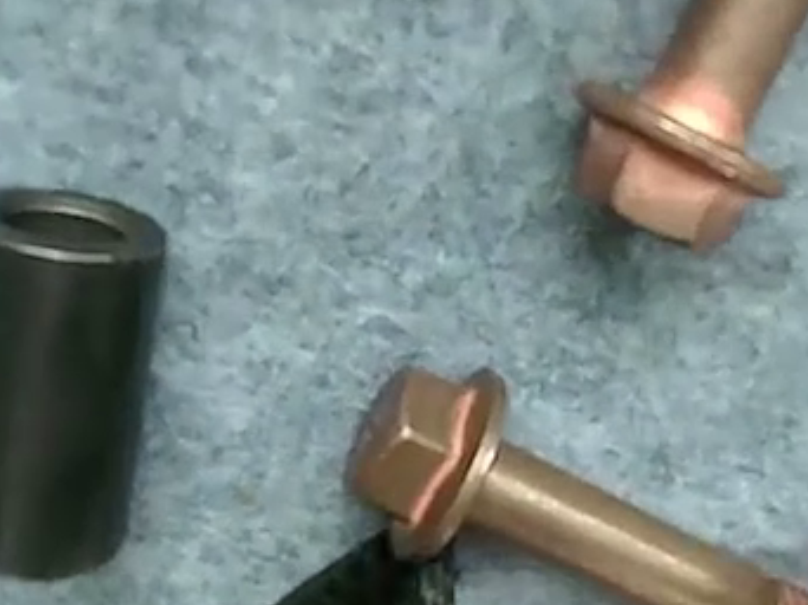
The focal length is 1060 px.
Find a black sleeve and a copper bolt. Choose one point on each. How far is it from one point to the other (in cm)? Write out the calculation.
Black sleeve: at (48, 381), depth ~ 9.4 cm
Copper bolt: at (591, 551), depth ~ 11.1 cm
Gap in the image plane ~ 5.2 cm
Depth gap = 11.1 - 9.4 = 1.7 cm
Distance = sqrt(gap in the image plane**2 + depth gap**2) = sqrt(5.2**2 + 1.7**2) = 5.5 cm
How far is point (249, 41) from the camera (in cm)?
9.9
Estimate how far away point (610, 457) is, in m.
0.115
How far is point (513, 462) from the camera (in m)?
0.110
